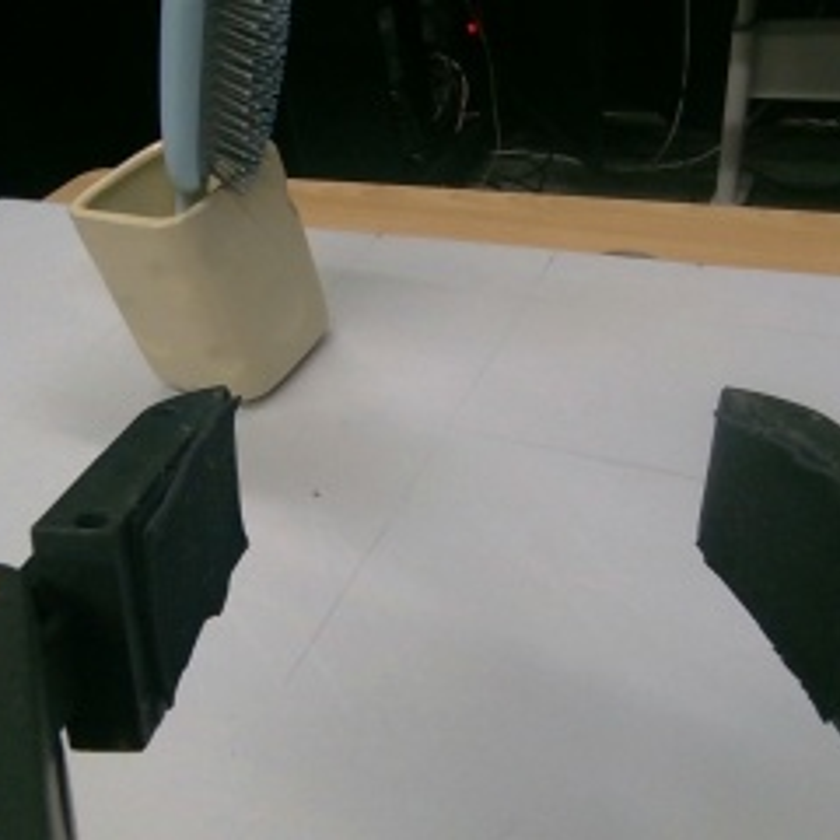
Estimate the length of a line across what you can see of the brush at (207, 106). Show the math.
Actual span ≈ 4.3 cm
Edge pixels: (162, 106), (274, 106)
Apparent span = 274 - 162 = 112 px
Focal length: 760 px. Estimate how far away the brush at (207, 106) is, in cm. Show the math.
Depth = focal length * actual span / apparent span = 760 * 4.3 / 112 = 29.2 cm
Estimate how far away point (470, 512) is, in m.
0.310
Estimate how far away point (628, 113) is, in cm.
199.1
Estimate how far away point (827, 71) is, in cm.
143.7
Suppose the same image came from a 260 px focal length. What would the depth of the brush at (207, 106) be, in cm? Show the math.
Depth = focal length * actual span / apparent span = 260 * 4.3 / 112 = 10.0 cm
